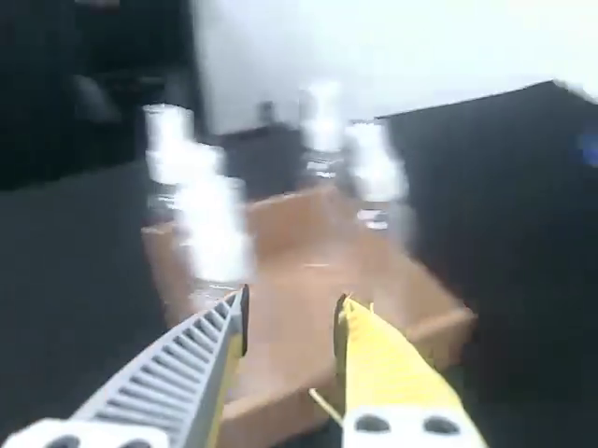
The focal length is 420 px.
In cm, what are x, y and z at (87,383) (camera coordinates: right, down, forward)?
(-13.1, 10.8, 27.9)

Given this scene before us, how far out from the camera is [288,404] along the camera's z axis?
220mm

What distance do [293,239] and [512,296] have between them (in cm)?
17.8

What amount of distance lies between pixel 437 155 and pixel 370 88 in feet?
1.955

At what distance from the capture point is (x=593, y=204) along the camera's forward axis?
42.9cm

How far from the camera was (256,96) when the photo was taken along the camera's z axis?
1503mm

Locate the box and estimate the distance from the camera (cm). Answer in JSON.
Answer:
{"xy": [411, 299], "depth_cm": 30.6}

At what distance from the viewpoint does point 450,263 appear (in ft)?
1.199

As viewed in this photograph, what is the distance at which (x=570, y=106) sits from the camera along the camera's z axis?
61.3 cm

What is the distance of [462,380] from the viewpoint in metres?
0.279

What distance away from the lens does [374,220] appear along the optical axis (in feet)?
1.031

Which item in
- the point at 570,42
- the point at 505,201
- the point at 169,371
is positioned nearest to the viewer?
the point at 169,371

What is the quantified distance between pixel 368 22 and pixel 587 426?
0.923 meters

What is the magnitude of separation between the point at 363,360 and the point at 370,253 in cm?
25.1

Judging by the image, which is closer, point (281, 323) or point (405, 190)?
point (281, 323)

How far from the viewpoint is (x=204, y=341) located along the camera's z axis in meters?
0.102

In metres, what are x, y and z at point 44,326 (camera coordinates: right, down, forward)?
(-0.180, 0.080, 0.316)

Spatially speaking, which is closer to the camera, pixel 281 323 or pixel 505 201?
pixel 281 323
